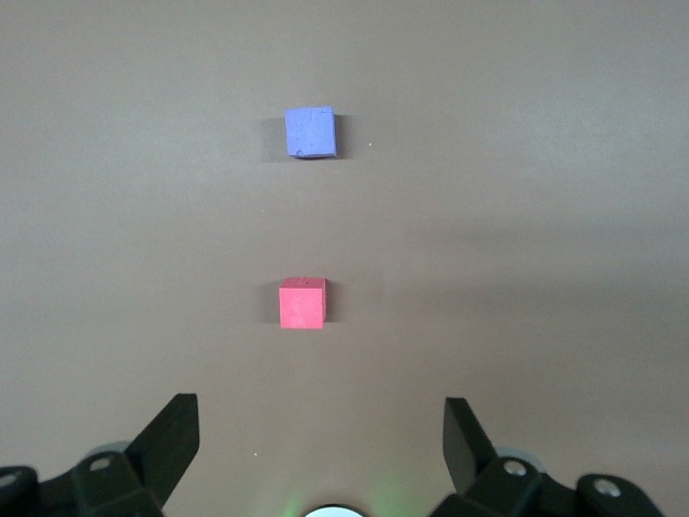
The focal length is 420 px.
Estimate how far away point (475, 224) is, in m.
0.615
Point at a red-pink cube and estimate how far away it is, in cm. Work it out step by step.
Location: (303, 295)
Endpoints: (280, 302), (325, 302)
Size in the image = 325 - 280 = 45 px
Real size ≈ 6.4 cm
Distance = focal length × real size / size in the image = 420 × 6.4 / 45 = 59.7 cm
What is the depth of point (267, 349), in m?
0.661
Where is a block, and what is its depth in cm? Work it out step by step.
Location: (309, 126)
Endpoints: (309, 108), (312, 157)
Size in the image = √((312 - 309)² + (157 - 108)²) = 49 px
Real size ≈ 6.2 cm
Distance = focal length × real size / size in the image = 420 × 6.2 / 49 = 53.1 cm
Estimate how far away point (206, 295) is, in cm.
64.7
